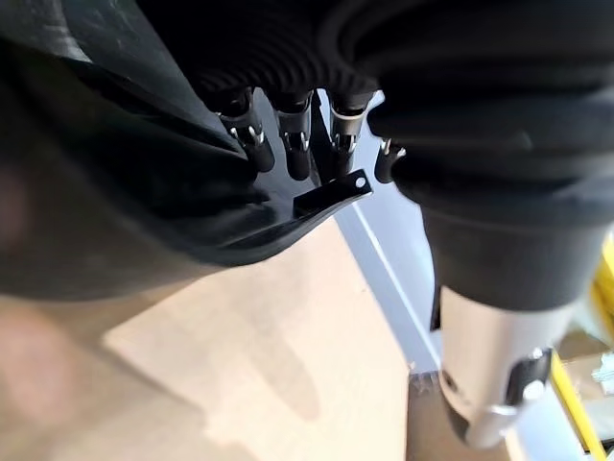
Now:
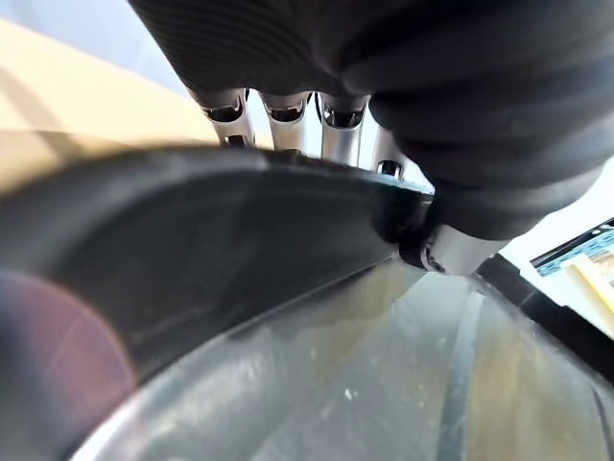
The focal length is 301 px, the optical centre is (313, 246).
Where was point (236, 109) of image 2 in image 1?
on the gripper
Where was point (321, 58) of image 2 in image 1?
on the gripper
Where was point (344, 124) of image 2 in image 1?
moved
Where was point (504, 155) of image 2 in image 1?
on the gripper
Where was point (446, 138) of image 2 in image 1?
on the gripper
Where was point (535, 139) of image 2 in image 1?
on the gripper
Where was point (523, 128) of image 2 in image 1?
on the gripper
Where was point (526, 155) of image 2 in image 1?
on the gripper
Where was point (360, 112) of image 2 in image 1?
on the gripper
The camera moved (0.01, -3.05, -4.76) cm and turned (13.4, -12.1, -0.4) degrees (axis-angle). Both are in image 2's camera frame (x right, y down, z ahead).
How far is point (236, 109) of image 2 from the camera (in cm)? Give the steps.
Match in image 1: it moves with the camera, so can't triangulate
Depth by eye ≈ 12.9 cm
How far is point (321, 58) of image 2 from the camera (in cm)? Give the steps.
Match in image 1: it moves with the camera, so can't triangulate
Depth by eye ≈ 7.3 cm
